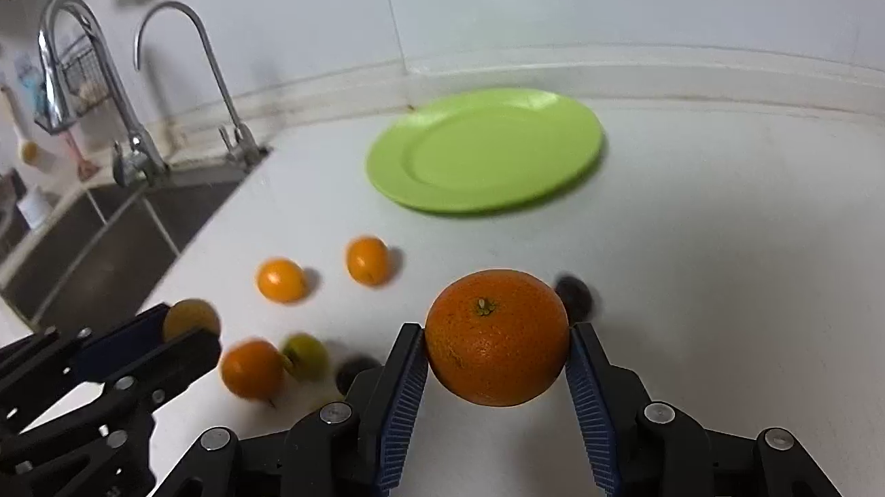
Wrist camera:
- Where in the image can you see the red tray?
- I can't spot any red tray.
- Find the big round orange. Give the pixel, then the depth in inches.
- (497,345), 4 inches
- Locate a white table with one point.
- (762,298)
